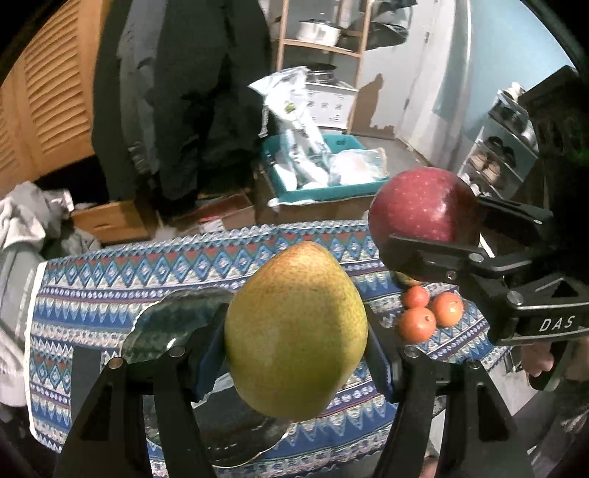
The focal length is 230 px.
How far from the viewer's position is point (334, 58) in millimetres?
736

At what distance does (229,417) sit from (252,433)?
3.8 centimetres

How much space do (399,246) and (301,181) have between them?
549 millimetres

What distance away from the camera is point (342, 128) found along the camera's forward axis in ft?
2.454

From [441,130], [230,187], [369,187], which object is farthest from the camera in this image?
[441,130]

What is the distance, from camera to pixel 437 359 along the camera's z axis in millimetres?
298

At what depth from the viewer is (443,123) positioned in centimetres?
126.7

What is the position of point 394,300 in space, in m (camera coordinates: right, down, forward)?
(0.183, 0.095, 0.372)

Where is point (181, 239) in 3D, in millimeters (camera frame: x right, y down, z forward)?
(-199, -15, 369)

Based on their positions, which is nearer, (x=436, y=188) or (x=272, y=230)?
(x=436, y=188)

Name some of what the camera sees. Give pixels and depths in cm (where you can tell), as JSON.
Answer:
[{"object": "patterned tablecloth", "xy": [92, 294]}, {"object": "dark glass plate", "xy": [173, 324]}, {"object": "yellow-green pear", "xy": [296, 331], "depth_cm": 7.3}]

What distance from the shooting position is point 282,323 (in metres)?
0.075

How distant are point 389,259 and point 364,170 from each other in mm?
600

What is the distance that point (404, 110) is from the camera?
59.38 inches

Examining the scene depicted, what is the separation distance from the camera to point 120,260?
0.321 m

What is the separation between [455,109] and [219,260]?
5.648 feet

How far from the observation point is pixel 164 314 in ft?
0.980
